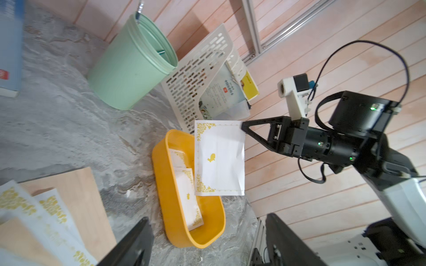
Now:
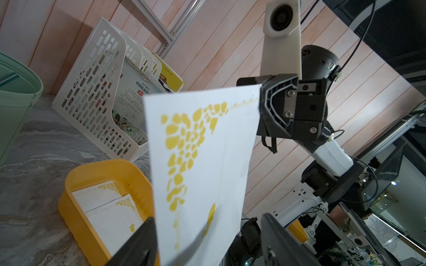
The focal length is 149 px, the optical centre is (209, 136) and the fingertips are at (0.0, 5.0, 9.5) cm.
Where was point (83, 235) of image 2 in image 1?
[166, 182]
